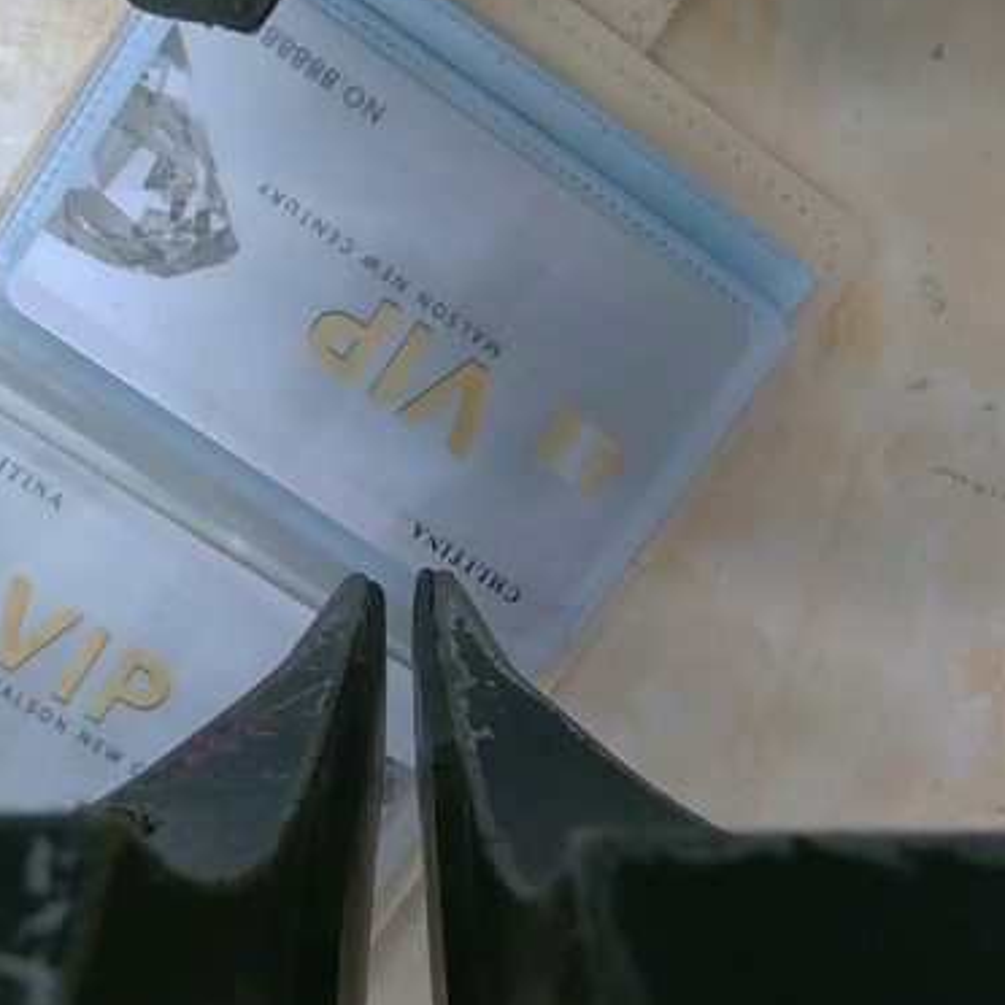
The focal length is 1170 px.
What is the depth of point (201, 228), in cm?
15.7
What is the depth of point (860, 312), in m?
0.172
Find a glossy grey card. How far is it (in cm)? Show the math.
Pixel: (355, 282)
Endpoints: (111, 110), (673, 495)
Size in pixels = sqrt((673 - 111)^2 + (495 - 110)^2) = 681 px
Real size: about 9.3 cm
Depth = focal length * real size / size in pixels = 1170 * 9.3 / 681 = 16.0 cm
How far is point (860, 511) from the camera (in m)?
0.176
